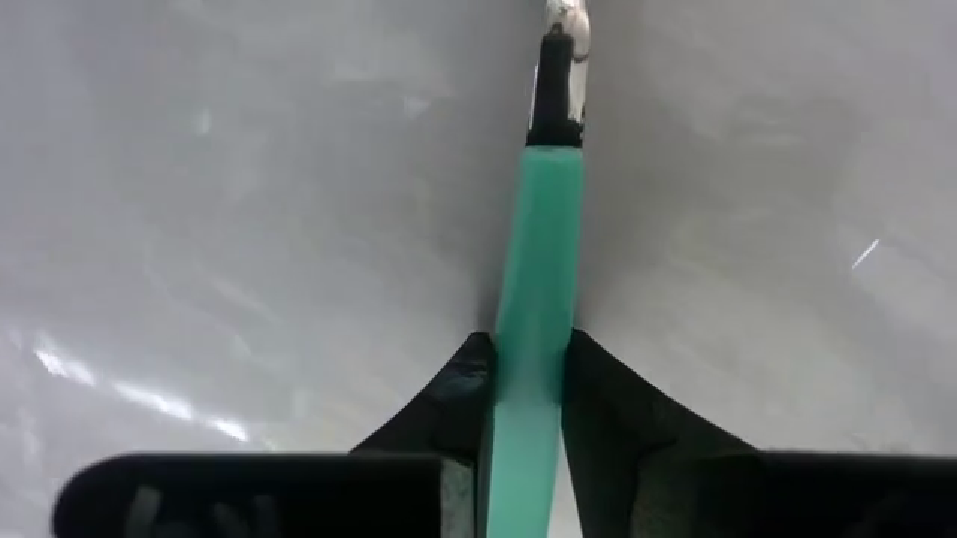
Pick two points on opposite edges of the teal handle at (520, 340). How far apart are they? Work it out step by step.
Real span ≈ 1.2 cm
Opposite edges: (496, 338), (566, 346)
Apparent span = √((566 − 496)² + (346 − 338)²) = 70 px
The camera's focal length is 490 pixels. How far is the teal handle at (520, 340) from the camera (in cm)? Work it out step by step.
Depth = focal length × real span / apparent span = 490 × 1.2 / 70 = 8.4 cm
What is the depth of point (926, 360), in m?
0.085
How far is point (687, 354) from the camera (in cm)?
8.9
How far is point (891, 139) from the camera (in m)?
0.067
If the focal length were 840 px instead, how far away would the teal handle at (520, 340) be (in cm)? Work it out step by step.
Depth = focal length × real span / apparent span = 840 × 1.2 / 70 = 14.4 cm
